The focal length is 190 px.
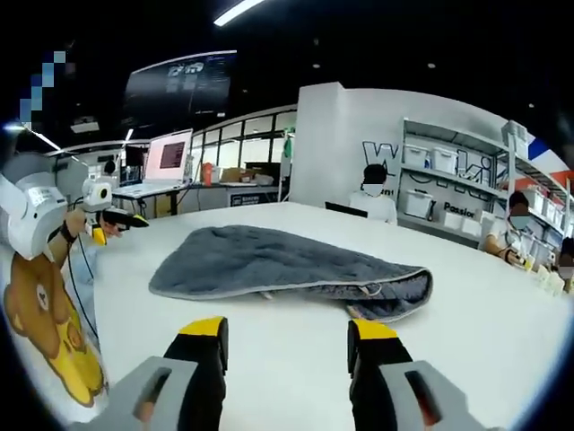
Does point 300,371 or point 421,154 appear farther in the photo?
point 421,154

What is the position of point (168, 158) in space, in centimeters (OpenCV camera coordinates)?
(-54.6, -32.7, 68.6)

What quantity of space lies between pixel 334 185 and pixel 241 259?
2.457 meters

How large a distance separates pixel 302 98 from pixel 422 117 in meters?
1.921

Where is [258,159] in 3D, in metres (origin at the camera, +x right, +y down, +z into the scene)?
(-0.692, -1.652, 4.139)

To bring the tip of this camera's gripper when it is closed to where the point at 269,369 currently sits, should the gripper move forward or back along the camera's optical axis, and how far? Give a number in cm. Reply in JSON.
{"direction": "forward", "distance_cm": 3.7}

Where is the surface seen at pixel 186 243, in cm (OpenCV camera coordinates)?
(-25.4, 3.3, 42.5)

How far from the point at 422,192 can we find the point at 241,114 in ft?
14.606

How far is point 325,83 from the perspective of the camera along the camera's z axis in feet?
7.577

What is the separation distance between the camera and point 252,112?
3958 millimetres

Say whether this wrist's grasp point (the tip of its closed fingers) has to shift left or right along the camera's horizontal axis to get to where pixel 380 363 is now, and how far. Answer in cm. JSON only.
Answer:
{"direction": "right", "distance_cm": 2.6}

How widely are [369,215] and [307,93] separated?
7.673 feet

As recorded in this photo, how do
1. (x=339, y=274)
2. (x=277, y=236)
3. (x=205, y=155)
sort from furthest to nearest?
(x=205, y=155) > (x=277, y=236) > (x=339, y=274)

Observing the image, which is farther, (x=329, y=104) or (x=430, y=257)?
(x=329, y=104)

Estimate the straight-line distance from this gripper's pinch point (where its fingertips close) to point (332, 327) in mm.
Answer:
144

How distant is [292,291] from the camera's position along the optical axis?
0.319 meters

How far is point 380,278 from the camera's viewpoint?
0.277 meters

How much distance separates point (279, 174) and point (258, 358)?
2.968m

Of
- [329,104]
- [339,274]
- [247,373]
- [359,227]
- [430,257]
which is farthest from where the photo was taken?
[329,104]

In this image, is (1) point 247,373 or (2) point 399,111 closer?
(1) point 247,373

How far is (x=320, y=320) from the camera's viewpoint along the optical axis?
25.2 centimetres

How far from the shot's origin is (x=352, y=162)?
8.256 feet

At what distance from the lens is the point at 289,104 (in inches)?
131.92

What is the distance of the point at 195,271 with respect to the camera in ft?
1.059

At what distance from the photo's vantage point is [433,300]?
0.925ft

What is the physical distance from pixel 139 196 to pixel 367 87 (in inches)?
125.30

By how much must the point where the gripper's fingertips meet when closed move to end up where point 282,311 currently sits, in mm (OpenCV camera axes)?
(-21, 66, 140)
